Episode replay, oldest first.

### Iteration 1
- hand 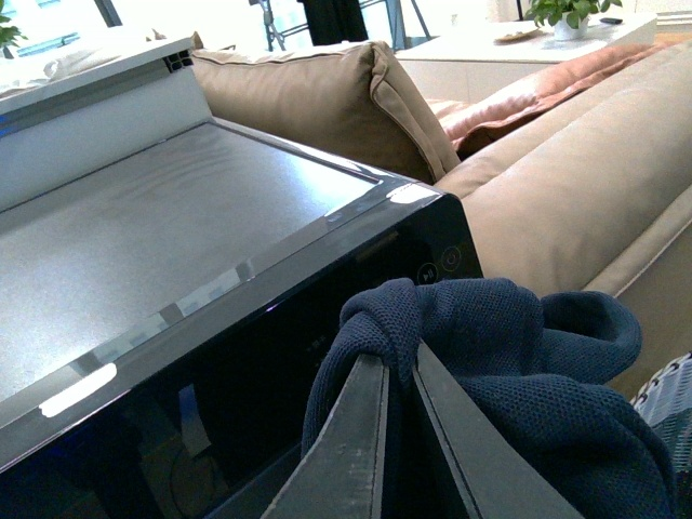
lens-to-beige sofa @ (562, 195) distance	507 millimetres.
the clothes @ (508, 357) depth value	113 millimetres.

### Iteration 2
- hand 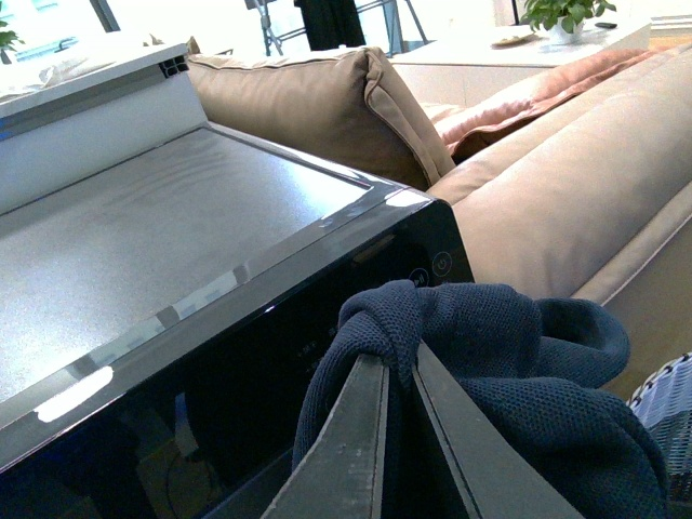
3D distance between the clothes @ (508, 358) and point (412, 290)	37 millimetres.

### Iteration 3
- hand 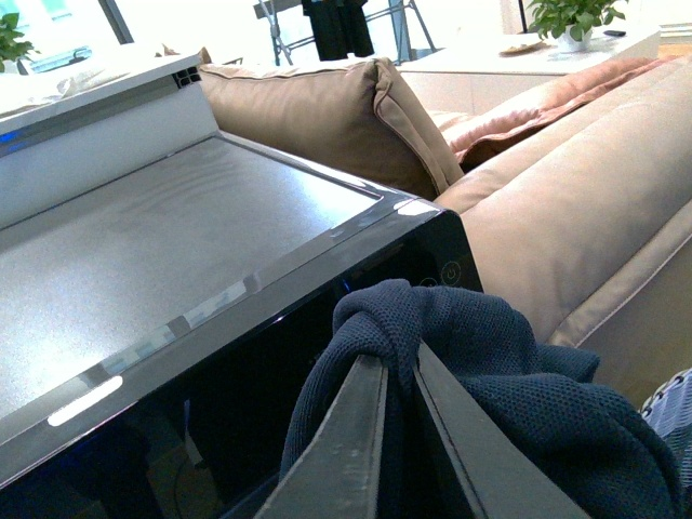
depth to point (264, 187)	457 millimetres.
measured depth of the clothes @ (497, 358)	115 millimetres.
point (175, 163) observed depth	628 millimetres.
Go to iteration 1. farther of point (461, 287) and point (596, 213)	Point (596, 213).
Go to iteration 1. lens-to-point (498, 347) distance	113 millimetres.
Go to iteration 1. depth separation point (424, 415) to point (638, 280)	431 millimetres.
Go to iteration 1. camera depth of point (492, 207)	513 millimetres.
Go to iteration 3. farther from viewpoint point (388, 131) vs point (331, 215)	Point (388, 131).
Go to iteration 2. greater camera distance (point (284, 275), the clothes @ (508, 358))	Point (284, 275).
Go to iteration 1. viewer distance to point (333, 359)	89 millimetres.
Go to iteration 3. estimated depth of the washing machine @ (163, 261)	375 millimetres.
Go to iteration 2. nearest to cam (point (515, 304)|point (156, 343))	Point (515, 304).
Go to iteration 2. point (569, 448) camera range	87 millimetres.
